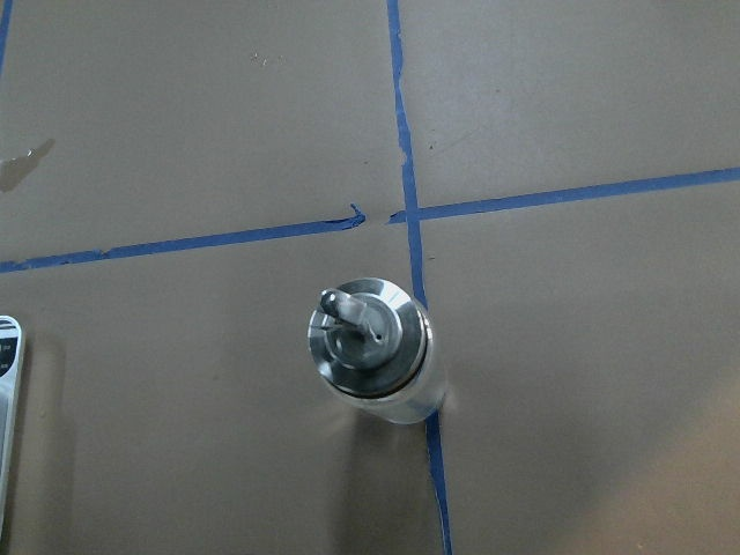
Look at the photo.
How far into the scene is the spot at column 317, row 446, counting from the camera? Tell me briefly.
Close to 15.1 inches.
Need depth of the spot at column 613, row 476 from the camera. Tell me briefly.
Its depth is about 13.8 inches.
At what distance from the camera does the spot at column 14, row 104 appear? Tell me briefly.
Roughly 20.2 inches.
